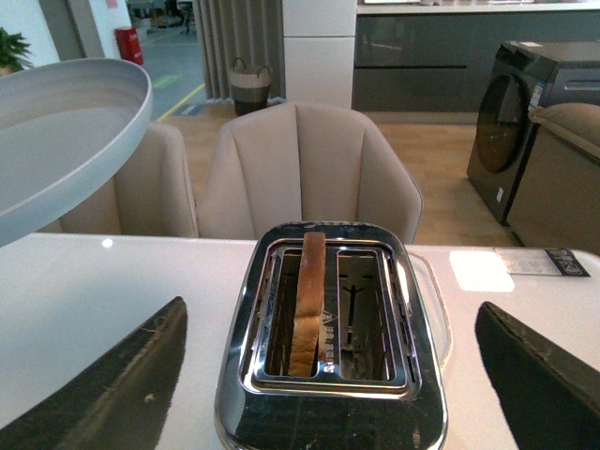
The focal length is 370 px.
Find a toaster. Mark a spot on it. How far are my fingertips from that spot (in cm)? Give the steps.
Where the fingertips would meet: at (329, 313), depth ≈ 10.0 cm
Toaster: at (373, 394), depth ≈ 23.6 cm
Ahead = object depth − fingertip depth = 23.6 − 10.0 = 13.6 cm
Right of the fingertips ≈ 3.9 cm
Down from the fingertips ≈ 8.2 cm
Distance = √(ahead² + right² + down²) = √(13.6² + 3.9² + 8.2²) = 16.4 cm
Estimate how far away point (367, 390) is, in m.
0.24
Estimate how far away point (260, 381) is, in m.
0.25
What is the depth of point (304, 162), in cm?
87.0
